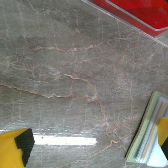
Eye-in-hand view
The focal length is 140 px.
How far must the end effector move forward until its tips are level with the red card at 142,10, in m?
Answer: 0.075 metres
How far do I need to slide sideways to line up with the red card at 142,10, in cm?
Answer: right by 3.8 centimetres
